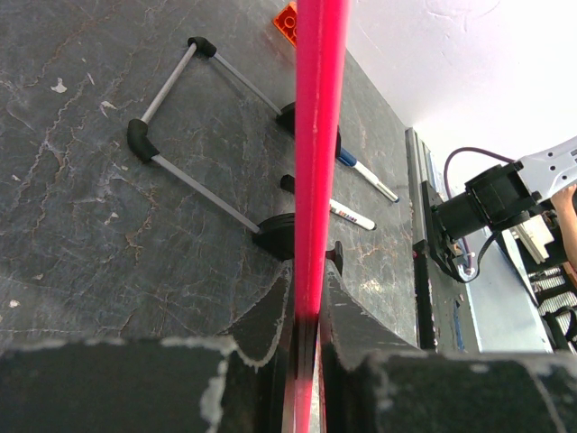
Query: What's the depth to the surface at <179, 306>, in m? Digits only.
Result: 0.201
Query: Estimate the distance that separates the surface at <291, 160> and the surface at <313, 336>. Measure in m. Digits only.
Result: 0.279
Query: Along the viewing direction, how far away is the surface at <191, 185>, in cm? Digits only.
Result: 24.6
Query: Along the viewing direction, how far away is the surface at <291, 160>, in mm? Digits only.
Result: 360
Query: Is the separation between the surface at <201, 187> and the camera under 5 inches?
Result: Nope
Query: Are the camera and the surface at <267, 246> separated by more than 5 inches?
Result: Yep
